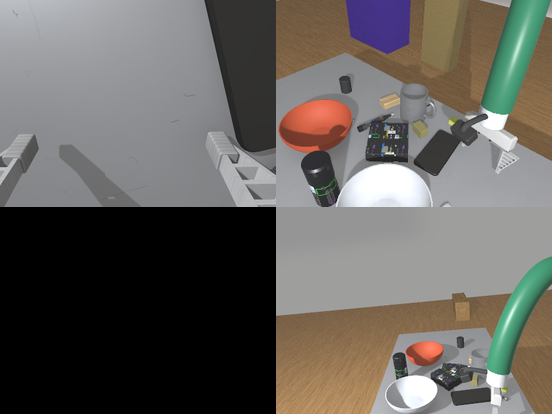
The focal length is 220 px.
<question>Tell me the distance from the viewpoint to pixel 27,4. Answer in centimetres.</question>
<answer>11.7 cm</answer>
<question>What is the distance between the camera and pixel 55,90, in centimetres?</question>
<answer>13.5 cm</answer>
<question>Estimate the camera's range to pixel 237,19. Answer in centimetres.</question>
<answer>10.8 cm</answer>
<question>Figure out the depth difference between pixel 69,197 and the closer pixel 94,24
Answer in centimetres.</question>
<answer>4.9 cm</answer>
